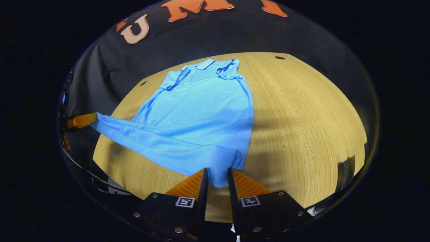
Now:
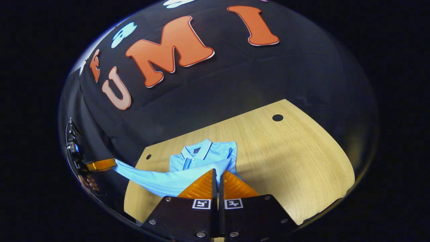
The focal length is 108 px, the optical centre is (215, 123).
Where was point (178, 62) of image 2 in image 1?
[204, 7]
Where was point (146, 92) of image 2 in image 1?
[166, 25]
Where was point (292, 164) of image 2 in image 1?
[291, 79]
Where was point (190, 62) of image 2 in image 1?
[213, 8]
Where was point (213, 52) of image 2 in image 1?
[233, 6]
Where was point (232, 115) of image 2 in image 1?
[237, 52]
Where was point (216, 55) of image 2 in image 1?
[235, 8]
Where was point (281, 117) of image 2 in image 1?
[284, 58]
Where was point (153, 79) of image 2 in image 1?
[177, 16]
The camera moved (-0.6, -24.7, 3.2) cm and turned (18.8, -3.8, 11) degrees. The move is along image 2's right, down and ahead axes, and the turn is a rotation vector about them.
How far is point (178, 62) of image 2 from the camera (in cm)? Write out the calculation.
Same point in image 1: (204, 7)
Lens distortion: too large to triangulate
Depth by eye: about 34.5 cm
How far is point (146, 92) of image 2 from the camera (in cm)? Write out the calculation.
Same point in image 1: (166, 25)
Lens distortion: too large to triangulate
Depth by eye: about 42.1 cm
